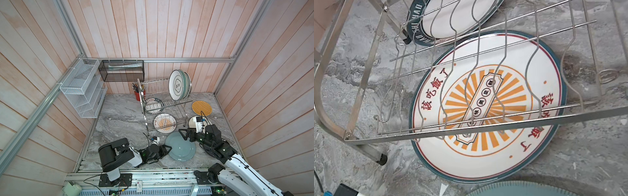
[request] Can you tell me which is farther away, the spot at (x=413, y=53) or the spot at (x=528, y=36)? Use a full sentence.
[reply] Of the spot at (x=413, y=53) and the spot at (x=528, y=36), the one sitting further away is the spot at (x=413, y=53).
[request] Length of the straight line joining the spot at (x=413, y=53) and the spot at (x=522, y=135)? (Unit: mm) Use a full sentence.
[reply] The spot at (x=413, y=53) and the spot at (x=522, y=135) are 260 mm apart.
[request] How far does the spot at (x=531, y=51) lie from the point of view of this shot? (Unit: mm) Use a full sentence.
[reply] Measured from the camera, the spot at (x=531, y=51) is 346 mm away.
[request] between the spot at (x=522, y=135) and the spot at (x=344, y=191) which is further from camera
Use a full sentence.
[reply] From the camera's viewpoint, the farther of the spot at (x=522, y=135) and the spot at (x=344, y=191) is the spot at (x=522, y=135).
